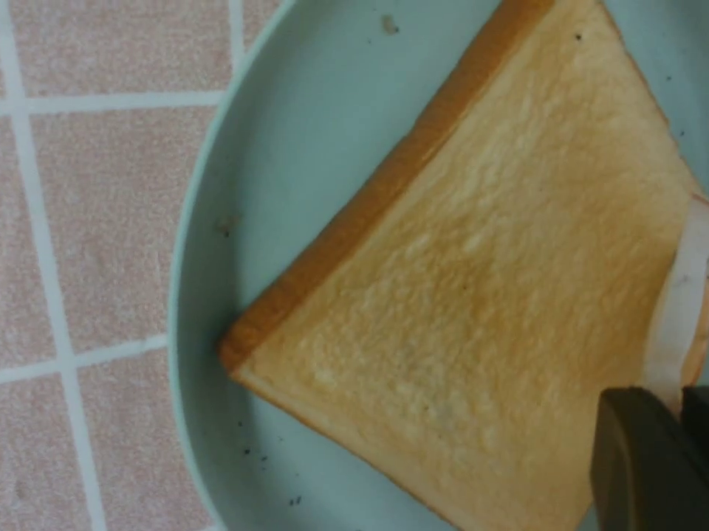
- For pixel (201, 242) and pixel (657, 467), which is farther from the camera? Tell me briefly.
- Depth comparison of pixel (201, 242) and pixel (657, 467): the farther is pixel (201, 242).
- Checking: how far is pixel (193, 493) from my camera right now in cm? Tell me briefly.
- The z-distance from the camera to pixel (193, 493) is 16.0 cm.
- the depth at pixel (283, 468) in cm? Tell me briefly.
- Pixel (283, 468) appears at a camera distance of 16.7 cm.
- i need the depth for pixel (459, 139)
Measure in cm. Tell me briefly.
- The range from the camera to pixel (459, 139) is 13.8 cm.
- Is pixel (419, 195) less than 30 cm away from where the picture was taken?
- Yep.
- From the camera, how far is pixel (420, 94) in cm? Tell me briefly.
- Pixel (420, 94) sits 16.3 cm from the camera.
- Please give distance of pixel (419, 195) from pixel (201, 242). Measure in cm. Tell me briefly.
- The distance of pixel (419, 195) from pixel (201, 242) is about 4.5 cm.
